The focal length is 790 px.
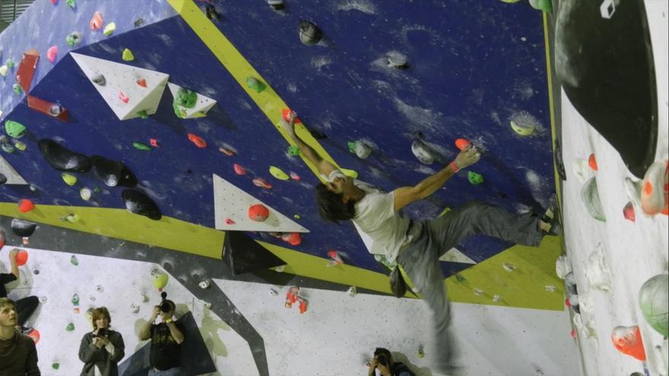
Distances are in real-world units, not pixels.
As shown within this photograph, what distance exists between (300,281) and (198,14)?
217 centimetres

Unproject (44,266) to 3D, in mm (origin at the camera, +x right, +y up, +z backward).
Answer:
(-2065, -558, -5602)

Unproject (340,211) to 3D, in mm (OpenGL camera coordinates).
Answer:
(27, -100, -3322)

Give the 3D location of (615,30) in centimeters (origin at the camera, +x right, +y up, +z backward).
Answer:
(61, 34, -170)

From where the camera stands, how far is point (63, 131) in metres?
4.46

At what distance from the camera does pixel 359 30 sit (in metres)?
3.11

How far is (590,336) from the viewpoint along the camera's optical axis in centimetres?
313

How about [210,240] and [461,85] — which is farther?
[210,240]

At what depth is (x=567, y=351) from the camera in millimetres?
4414

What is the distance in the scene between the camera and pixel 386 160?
147 inches

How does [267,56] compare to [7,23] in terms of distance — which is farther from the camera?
[7,23]

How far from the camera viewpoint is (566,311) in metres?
4.31

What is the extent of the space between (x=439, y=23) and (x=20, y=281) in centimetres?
402

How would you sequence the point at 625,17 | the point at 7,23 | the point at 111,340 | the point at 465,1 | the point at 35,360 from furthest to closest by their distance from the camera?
the point at 7,23 > the point at 111,340 > the point at 35,360 > the point at 465,1 > the point at 625,17

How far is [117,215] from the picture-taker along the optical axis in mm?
5113

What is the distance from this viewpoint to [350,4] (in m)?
3.03

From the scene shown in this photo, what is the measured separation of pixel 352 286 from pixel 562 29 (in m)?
3.12

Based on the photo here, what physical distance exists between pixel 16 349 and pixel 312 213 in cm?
169

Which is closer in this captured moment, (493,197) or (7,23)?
(493,197)

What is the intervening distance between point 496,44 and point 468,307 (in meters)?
2.12

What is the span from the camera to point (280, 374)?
203 inches

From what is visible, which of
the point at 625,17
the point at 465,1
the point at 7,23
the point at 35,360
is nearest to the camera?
the point at 625,17

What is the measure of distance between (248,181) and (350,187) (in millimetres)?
1160
